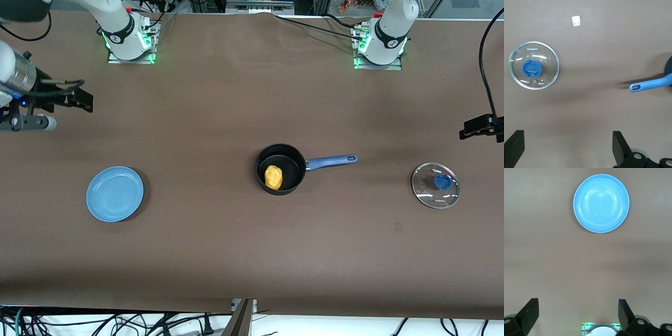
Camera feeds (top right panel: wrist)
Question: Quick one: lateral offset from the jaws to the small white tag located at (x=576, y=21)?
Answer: The lateral offset of the small white tag located at (x=576, y=21) from the gripper fingertips is 0.1cm right.

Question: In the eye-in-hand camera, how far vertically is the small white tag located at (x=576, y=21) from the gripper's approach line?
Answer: The TCP, moving up or down in the tool frame to center on the small white tag located at (x=576, y=21), needs to go 21.8cm up.

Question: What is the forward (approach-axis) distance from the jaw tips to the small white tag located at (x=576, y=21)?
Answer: The along-axis distance from the fingertips to the small white tag located at (x=576, y=21) works out to 35.2cm.

